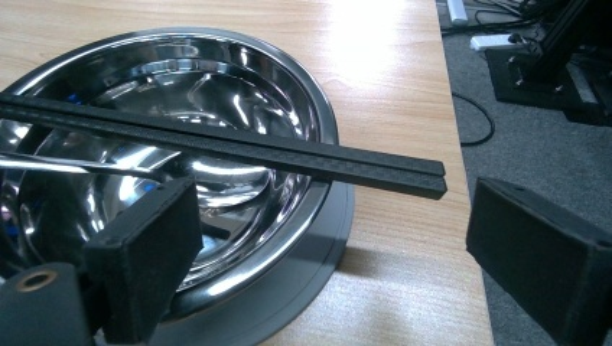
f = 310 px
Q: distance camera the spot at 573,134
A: about 105.8 centimetres
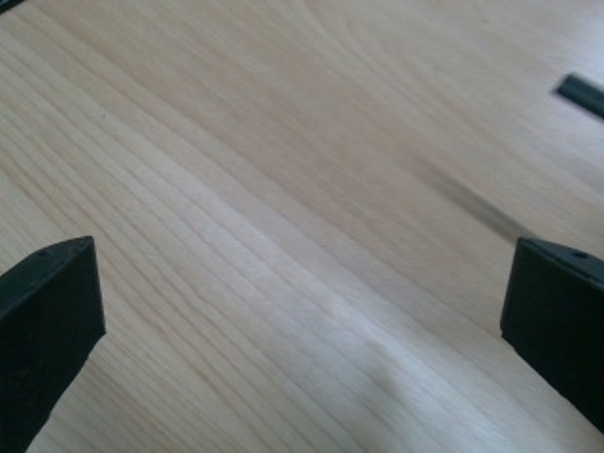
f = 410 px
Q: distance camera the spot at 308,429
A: about 13.4 centimetres
